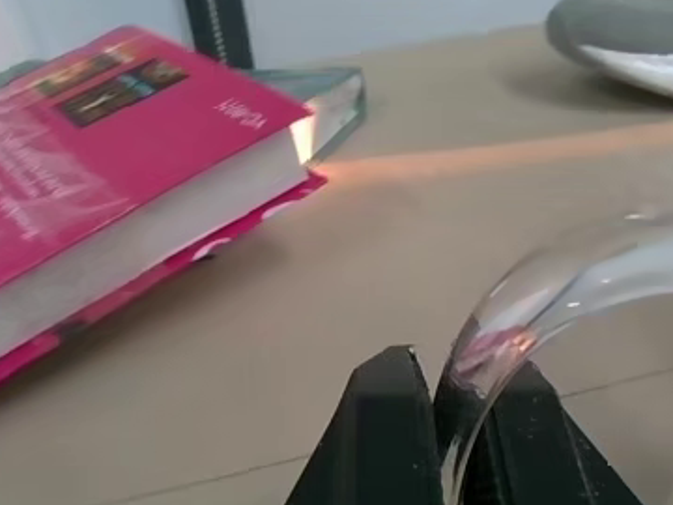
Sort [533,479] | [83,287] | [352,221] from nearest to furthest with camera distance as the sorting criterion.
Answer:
[533,479], [83,287], [352,221]

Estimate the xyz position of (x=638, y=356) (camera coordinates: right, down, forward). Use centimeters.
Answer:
(8.9, 3.0, 21.2)

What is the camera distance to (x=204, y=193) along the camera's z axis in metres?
0.236

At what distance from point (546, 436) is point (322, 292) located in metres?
0.202

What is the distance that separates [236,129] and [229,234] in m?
0.034

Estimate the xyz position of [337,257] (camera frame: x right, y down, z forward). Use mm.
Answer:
(1, 2, 290)

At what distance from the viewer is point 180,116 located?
26.3 centimetres

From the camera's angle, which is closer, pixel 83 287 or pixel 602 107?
pixel 83 287

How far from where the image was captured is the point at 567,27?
387 mm

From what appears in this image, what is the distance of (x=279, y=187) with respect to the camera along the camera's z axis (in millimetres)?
254

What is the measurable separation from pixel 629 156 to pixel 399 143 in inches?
4.44

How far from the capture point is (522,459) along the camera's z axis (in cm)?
6.7

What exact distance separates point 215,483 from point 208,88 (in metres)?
0.147

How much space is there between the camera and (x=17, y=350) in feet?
0.714

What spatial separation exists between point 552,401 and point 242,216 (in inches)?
7.27

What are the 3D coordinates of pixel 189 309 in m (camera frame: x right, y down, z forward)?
(-0.053, 0.021, 0.270)

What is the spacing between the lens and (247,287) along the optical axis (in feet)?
0.914

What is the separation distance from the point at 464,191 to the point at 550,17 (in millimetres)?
138

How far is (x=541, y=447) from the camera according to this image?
0.224 feet

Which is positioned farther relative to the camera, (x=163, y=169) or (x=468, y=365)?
(x=163, y=169)

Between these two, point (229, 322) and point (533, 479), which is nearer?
point (533, 479)

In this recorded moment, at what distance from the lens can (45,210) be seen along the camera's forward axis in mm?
233

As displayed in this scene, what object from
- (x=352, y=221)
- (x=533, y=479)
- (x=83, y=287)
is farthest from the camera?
(x=352, y=221)
